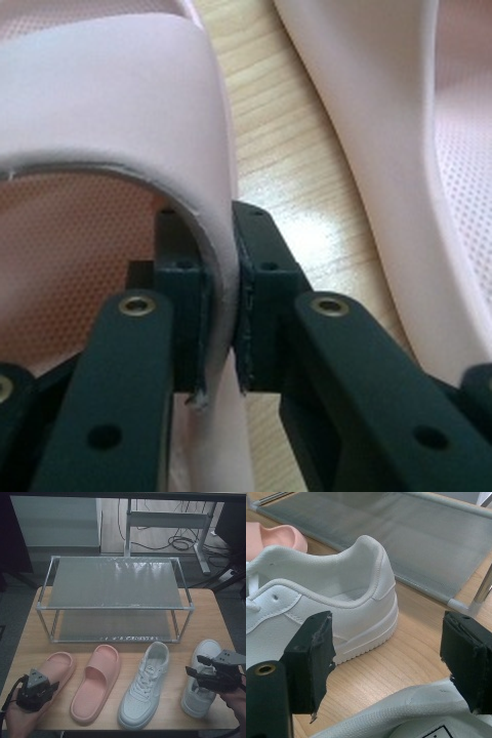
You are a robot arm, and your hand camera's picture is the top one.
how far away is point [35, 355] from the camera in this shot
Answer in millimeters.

109 millimeters.

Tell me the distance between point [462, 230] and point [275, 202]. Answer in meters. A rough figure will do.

0.06 meters.

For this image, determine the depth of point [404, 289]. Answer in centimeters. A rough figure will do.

14 centimeters.

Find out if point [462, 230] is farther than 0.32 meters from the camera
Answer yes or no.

No.

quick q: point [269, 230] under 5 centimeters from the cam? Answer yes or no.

No.

